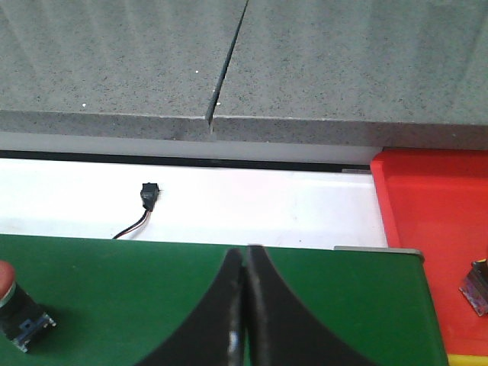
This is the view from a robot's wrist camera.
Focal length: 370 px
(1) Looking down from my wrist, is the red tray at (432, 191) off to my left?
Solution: No.
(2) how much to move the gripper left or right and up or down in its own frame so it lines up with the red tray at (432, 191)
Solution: Right: 23.7 centimeters and down: 11.8 centimeters.
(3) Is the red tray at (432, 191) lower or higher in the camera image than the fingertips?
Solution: Higher.
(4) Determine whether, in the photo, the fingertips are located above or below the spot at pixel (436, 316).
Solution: Above.
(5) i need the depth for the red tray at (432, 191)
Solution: 48.1 centimeters.
